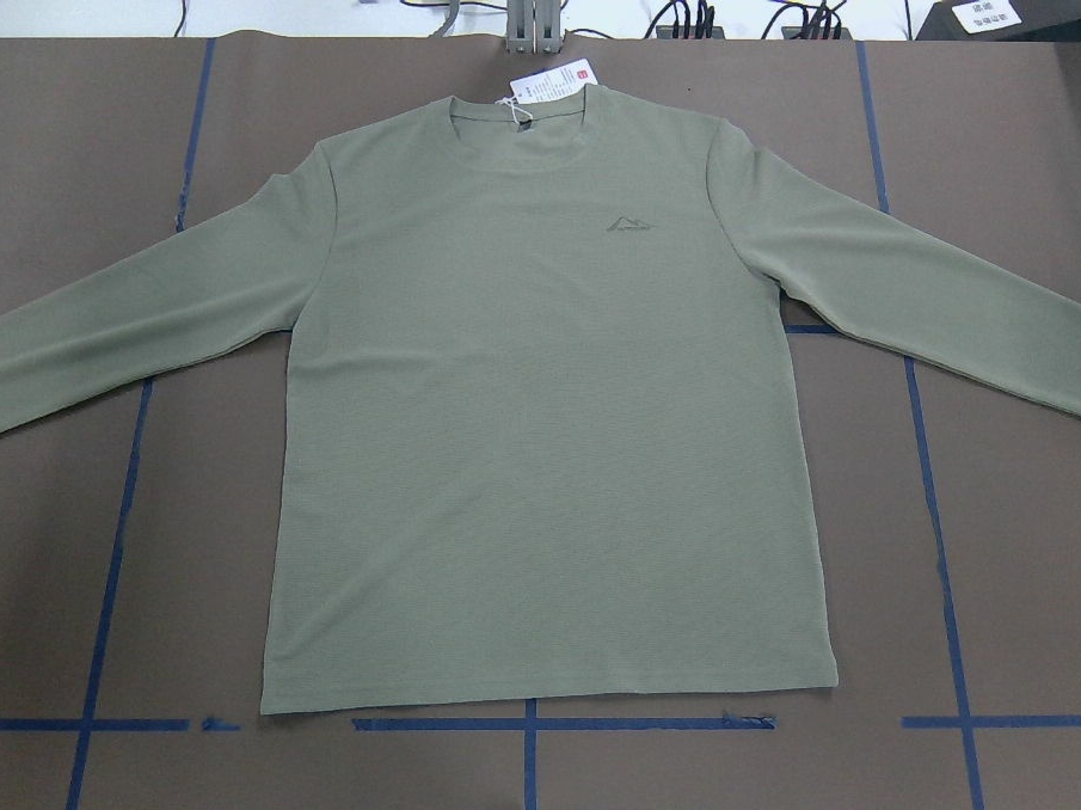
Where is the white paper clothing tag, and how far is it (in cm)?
(571, 77), 102.1 cm
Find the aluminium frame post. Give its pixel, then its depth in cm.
(532, 26), 99.1 cm
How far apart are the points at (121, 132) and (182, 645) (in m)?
0.610
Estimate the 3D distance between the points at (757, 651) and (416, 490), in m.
0.362
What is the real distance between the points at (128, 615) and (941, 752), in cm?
76.2
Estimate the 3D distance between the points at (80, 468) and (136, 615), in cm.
16.4
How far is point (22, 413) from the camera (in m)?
0.851
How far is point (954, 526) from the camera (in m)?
0.824
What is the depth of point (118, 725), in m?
0.753
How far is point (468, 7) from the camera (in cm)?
119.8
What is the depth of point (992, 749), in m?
0.756
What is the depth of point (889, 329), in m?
0.899
